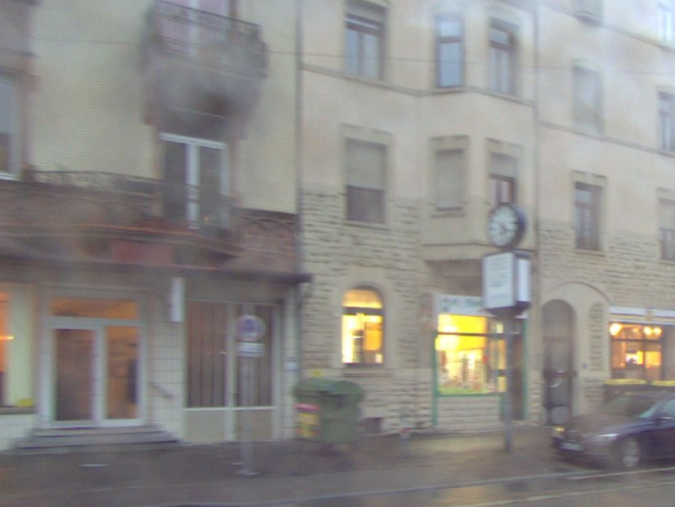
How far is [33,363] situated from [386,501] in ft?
27.9

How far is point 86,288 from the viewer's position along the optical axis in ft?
59.3

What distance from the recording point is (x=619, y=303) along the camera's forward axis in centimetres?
2438

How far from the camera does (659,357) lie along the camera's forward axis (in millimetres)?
26262

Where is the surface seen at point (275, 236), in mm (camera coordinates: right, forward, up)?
(-1392, 19496, 348)

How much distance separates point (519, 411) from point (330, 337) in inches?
239

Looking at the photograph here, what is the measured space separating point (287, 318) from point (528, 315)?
7274mm

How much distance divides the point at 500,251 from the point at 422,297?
4.02m

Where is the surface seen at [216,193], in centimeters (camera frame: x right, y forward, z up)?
(-257, 1863, 121)

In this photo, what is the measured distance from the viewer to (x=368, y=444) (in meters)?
16.3

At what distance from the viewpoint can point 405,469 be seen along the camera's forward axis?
1359 centimetres

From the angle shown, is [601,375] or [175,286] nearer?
[175,286]

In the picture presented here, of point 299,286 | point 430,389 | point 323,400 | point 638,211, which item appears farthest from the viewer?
point 638,211

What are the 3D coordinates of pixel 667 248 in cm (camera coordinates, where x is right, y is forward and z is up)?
(1110, 2641, 24)

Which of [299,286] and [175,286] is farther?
[299,286]

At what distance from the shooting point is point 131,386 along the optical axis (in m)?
19.6

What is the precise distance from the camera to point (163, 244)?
17.5 m

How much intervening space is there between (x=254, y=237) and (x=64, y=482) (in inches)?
339

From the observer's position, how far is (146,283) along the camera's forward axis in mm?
18490

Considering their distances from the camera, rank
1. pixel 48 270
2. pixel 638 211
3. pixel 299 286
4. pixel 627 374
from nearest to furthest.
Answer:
pixel 48 270, pixel 299 286, pixel 627 374, pixel 638 211

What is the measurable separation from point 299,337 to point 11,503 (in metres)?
9.64

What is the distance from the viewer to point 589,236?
24.5 metres

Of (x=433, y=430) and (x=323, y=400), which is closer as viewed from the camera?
(x=323, y=400)
